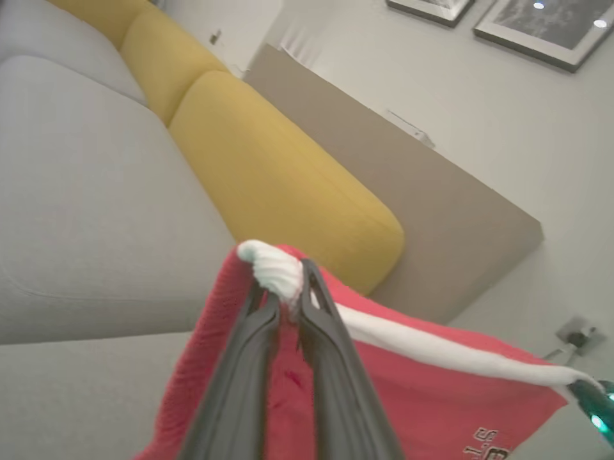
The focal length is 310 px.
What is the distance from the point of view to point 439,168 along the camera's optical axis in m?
0.97

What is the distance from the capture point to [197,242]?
0.75m

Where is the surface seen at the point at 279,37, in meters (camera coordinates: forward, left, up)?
(1.726, 0.152, 1.052)

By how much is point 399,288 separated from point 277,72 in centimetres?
119.0

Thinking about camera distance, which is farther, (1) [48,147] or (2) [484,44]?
(2) [484,44]

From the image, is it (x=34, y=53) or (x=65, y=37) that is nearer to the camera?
(x=34, y=53)

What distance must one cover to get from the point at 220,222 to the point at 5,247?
0.54 meters

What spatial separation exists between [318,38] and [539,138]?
1296mm

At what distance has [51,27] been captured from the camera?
4.645ft

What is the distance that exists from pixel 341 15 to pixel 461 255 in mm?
1600

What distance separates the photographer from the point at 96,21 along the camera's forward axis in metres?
2.01

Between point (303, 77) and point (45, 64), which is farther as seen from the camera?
point (303, 77)

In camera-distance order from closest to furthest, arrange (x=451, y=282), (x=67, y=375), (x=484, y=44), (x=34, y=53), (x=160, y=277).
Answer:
(x=67, y=375), (x=160, y=277), (x=451, y=282), (x=34, y=53), (x=484, y=44)

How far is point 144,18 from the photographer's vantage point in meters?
2.02

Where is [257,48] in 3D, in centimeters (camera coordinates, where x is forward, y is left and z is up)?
(170.4, 26.8, 98.4)

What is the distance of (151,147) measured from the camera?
100.4cm

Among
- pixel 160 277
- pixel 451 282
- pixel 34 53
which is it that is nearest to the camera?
pixel 160 277

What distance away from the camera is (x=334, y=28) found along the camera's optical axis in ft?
5.95

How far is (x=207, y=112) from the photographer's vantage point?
1274 millimetres

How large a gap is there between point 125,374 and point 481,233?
2.855ft

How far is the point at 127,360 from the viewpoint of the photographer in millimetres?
388

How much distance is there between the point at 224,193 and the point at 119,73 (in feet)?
3.34

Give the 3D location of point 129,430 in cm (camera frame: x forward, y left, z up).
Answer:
(31.5, 19.4, -22.0)
